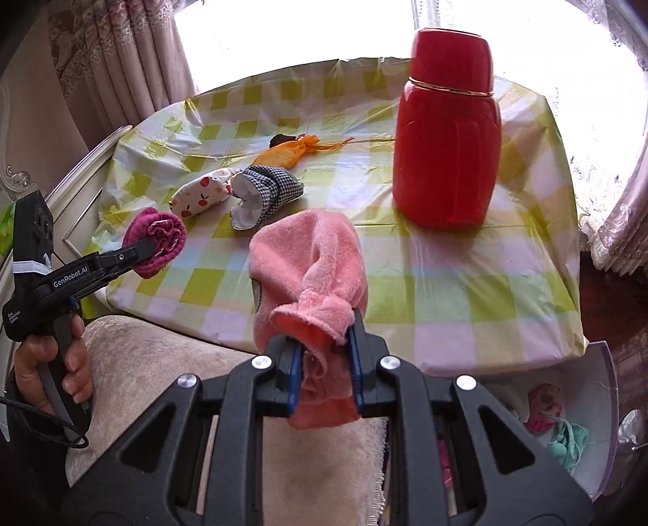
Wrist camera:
How far away from the viewer does pixel column 228, row 387 sit? Give it in centimeters. Round it. Number only. Answer: 7
How far away from the viewer does pixel column 143, row 166 sit? Give it in centimeters. Round it. Number only. Answer: 45
How far away from the viewer does pixel column 190, row 217 sit? Give it in centimeters. Round it. Number only. Answer: 40
